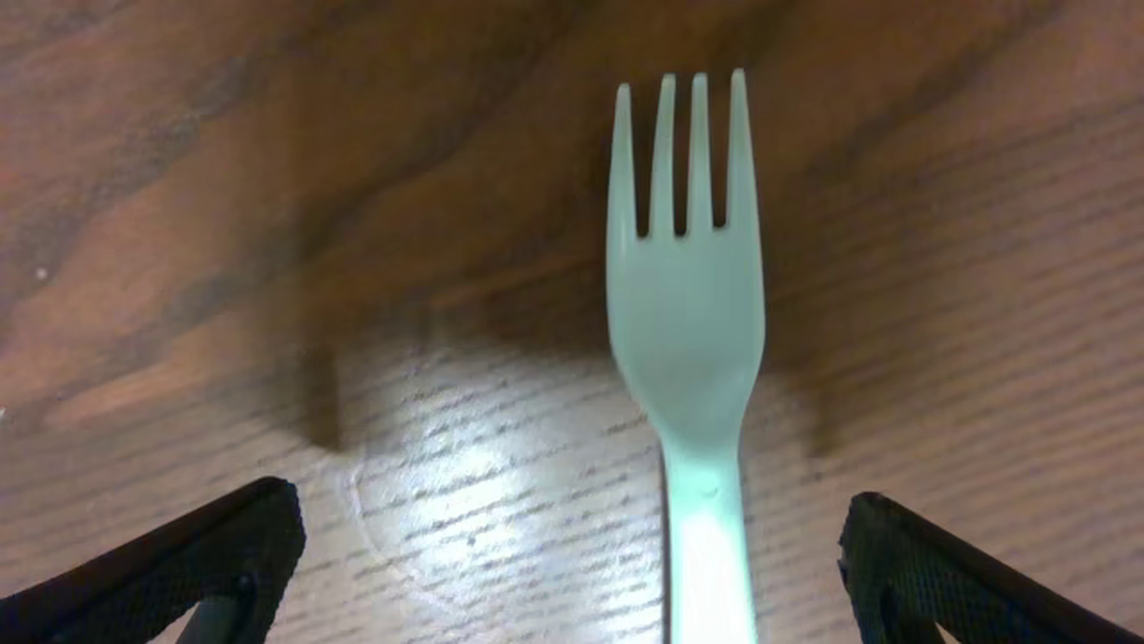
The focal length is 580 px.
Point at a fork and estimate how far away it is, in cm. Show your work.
Pixel: (685, 278)
Endpoints: (617, 362), (760, 355)
Apparent size = sqrt((760 - 617)^2 + (362 - 355)^2) = 143 px
True size ≈ 2.5 cm
Distance = focal length * true size / apparent size = 580 * 2.5 / 143 = 10.1 cm
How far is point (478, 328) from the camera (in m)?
0.103
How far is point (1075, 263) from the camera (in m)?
0.097
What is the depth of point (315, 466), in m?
0.110
